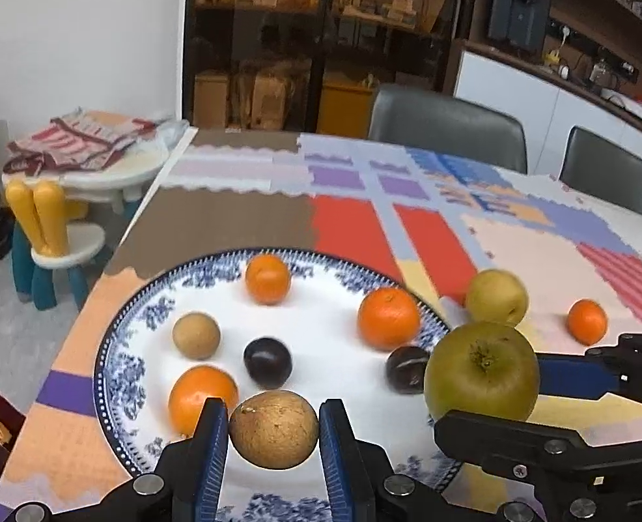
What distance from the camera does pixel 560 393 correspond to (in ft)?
0.476

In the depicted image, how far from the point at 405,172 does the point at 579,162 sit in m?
0.686

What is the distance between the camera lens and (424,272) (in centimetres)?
34.5

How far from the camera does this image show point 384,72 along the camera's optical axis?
1337 mm

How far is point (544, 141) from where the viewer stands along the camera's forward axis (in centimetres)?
122.7

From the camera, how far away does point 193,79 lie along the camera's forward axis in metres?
1.169

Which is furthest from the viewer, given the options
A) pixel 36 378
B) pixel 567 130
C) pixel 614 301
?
pixel 567 130

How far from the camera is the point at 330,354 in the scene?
240 millimetres

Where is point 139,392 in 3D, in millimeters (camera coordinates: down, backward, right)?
(67, -183, -93)

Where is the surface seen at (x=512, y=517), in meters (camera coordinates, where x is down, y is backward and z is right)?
(0.049, -0.062, 0.040)

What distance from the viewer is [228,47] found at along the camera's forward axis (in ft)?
3.956

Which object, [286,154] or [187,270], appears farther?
[286,154]

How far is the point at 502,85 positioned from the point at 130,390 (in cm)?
133.2

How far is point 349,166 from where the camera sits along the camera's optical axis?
55.0 cm

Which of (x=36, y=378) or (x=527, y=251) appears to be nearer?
(x=527, y=251)

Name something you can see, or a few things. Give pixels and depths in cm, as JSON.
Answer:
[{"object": "yellow-green pear", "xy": [497, 298], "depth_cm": 26.6}, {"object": "brown round fruit", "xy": [275, 430], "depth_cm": 10.5}, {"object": "blue-and-white plate", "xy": [141, 368], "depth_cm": 19.7}, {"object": "small orange", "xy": [587, 320], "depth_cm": 28.7}]

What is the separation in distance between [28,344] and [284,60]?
4.218 feet

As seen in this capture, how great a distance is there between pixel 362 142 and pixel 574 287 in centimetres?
42.1
